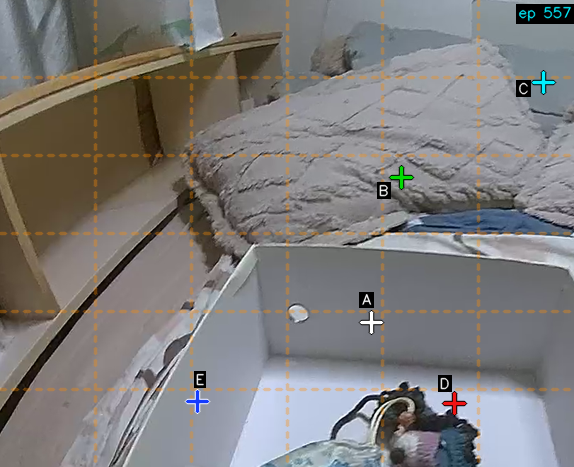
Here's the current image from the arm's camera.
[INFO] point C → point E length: 89.9 cm
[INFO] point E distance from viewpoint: 24.5 cm
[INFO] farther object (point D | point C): point C
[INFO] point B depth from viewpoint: 61.5 cm
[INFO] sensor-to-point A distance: 34.5 cm
